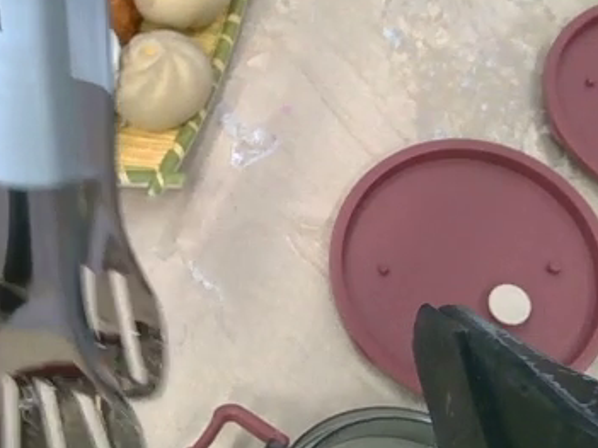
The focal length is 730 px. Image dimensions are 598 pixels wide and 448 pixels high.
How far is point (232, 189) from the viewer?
402 mm

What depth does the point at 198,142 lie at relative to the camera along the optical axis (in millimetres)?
412

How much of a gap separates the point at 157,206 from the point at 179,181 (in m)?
0.031

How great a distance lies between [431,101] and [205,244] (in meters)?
0.157

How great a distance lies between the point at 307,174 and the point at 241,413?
14.0 cm

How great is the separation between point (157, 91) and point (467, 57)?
0.621 feet

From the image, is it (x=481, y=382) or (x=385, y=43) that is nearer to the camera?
(x=481, y=382)

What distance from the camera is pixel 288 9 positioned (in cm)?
45.0

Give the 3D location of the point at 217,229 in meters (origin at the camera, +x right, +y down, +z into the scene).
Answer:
(-0.044, 0.003, 0.393)

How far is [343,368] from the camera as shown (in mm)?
368

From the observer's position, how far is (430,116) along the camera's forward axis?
0.426 m

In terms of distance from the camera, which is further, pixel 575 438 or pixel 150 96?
pixel 150 96

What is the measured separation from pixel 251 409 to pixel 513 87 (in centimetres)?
24.0

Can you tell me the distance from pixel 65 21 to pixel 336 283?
27.8 centimetres

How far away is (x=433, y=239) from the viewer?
0.394m

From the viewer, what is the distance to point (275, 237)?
1.288ft

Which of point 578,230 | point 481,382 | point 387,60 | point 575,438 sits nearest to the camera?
point 575,438

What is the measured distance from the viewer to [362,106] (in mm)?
426

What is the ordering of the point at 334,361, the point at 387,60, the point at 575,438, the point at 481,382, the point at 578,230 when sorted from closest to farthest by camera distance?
the point at 575,438 → the point at 481,382 → the point at 334,361 → the point at 578,230 → the point at 387,60

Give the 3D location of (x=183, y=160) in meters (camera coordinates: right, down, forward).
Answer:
(-0.062, -0.033, 0.383)

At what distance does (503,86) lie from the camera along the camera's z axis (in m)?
0.436

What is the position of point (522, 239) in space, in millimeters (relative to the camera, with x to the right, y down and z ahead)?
(117, 8, 395)

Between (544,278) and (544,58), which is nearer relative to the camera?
(544,278)
